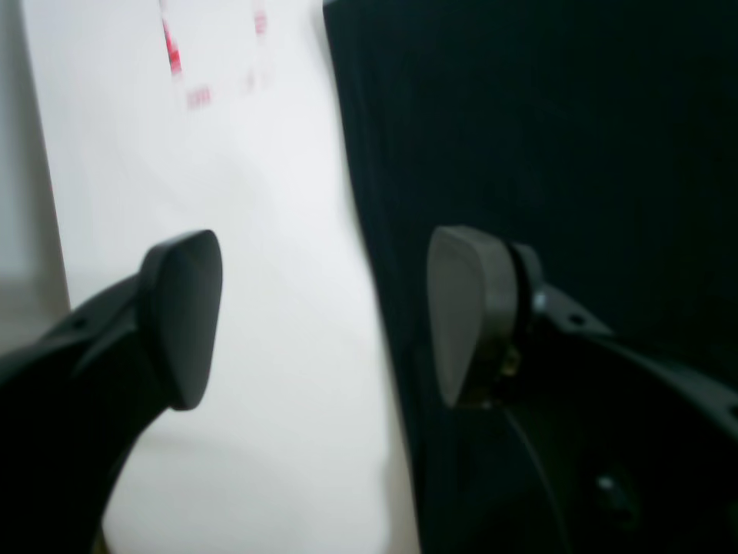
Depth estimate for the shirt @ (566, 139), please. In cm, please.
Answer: ~25.2 cm
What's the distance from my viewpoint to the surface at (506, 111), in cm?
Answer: ~25.9 cm
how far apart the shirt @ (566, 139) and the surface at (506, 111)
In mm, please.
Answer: ~38 mm
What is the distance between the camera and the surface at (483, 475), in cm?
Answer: ~27.6 cm
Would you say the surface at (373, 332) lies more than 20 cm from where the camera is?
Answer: Yes
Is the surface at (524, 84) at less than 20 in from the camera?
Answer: Yes
